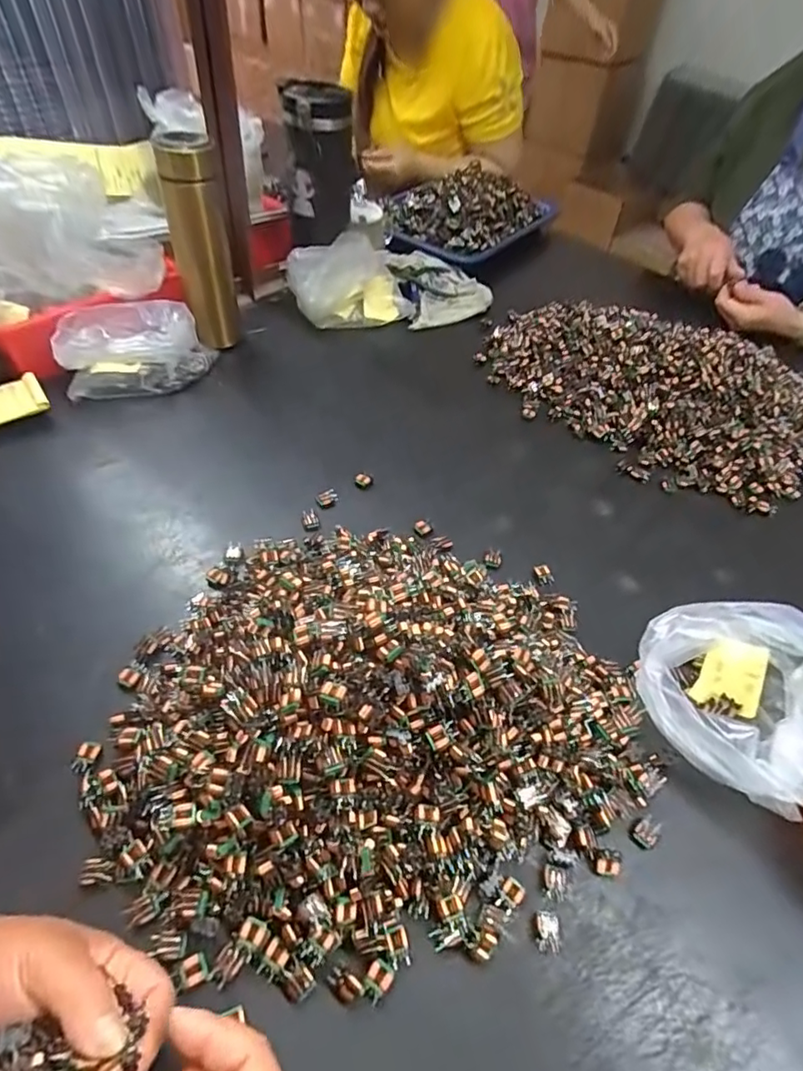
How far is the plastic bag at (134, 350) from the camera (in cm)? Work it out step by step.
Edges: (64, 369), (216, 351)
True size ≈ 18.1 cm
Apparent size = √((216 - 64)² + (369 - 351)²) = 153 px
Focal length ≈ 550 px
Depth = focal length · true size / apparent size = 550 · 18.1 / 153 = 65.1 cm
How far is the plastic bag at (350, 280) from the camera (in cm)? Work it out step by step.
Edges: (296, 303), (389, 270)
True size ≈ 14.5 cm
Apparent size = √((389 - 296)² + (303 - 270)²) = 99 px
Depth = focal length · true size / apparent size = 550 · 14.5 / 99 = 80.6 cm
